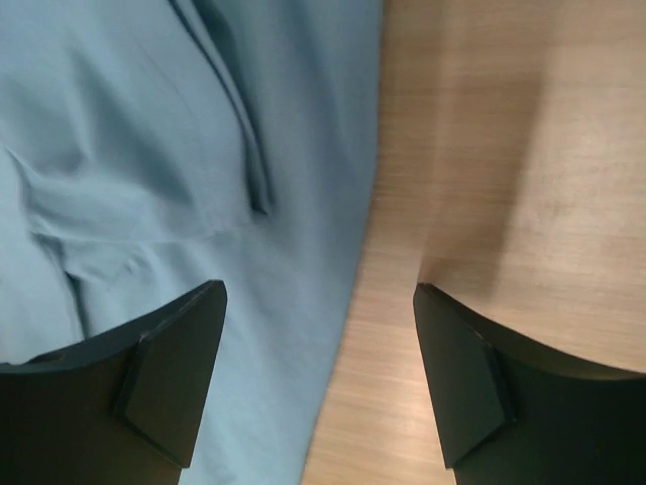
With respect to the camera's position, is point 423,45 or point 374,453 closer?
point 423,45

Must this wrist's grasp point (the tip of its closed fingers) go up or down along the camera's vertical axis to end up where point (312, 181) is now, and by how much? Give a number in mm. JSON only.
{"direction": "up", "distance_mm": 40}

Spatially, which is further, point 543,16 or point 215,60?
point 215,60

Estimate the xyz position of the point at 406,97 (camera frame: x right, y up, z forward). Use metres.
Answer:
(0.025, 0.045, 0.123)

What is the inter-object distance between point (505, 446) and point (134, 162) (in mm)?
158

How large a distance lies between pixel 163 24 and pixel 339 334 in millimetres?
139

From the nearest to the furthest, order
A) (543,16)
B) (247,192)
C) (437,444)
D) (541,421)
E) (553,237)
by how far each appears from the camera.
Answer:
(541,421)
(543,16)
(553,237)
(247,192)
(437,444)

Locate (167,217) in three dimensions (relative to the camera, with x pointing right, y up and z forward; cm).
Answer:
(-7.0, 1.1, 17.4)

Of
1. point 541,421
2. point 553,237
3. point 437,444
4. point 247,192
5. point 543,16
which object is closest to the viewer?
point 541,421

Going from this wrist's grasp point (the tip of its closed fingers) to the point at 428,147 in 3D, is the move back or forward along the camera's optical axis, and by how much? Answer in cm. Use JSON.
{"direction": "back", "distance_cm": 2.2}

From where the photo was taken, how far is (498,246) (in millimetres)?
136

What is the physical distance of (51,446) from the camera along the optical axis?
0.060 metres

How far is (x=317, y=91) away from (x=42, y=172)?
13.6 cm

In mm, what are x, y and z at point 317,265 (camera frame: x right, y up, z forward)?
(-3, -9, 163)

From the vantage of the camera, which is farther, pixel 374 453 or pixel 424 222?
pixel 374 453

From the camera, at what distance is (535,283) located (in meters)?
0.138

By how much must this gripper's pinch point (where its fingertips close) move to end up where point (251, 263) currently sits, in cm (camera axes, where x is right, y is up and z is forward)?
(-2.9, 0.9, 2.4)

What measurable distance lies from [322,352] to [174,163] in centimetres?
10.6

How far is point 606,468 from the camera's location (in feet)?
0.175

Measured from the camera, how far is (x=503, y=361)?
0.077 meters

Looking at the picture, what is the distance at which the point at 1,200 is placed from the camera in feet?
0.684

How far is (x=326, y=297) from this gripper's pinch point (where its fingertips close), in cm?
2.1

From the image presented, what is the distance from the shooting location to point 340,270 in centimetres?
16.0

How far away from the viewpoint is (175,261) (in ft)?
0.617

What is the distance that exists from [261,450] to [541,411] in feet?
0.720

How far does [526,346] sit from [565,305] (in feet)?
0.218

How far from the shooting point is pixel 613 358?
142 mm
